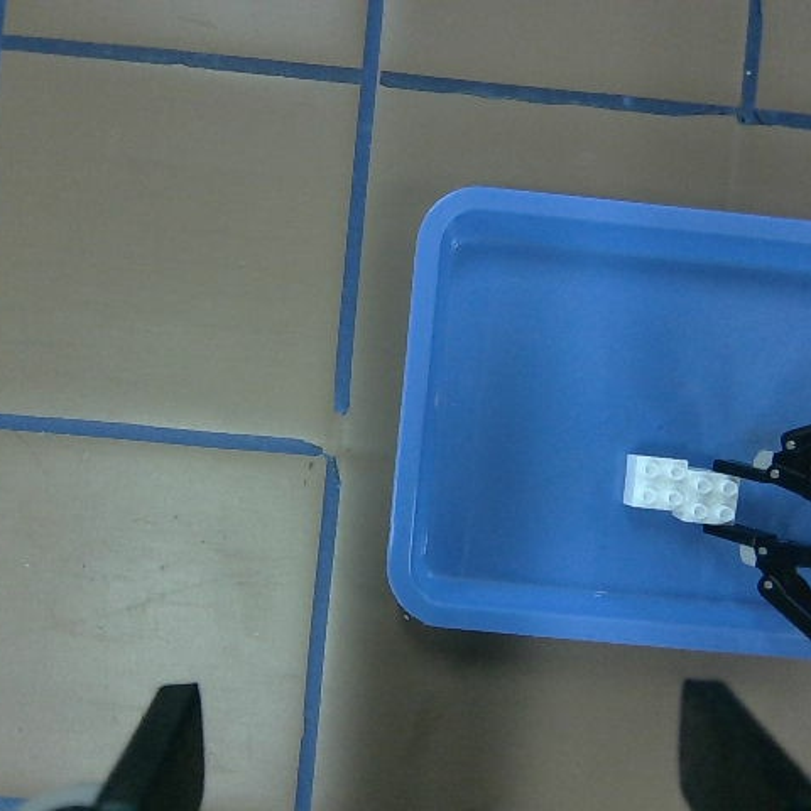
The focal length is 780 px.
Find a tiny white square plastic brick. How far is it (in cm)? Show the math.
Pixel: (659, 482)
Edges: (625, 481), (737, 499)
Span in the image = √((737 - 625)² + (499 - 481)²) = 113 px
Real span ≈ 6.9 cm
Depth = focal length × real span / span in the image = 780 × 6.9 / 113 = 47.6 cm
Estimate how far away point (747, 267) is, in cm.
50.6
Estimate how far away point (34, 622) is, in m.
0.495
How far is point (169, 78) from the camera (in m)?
0.502
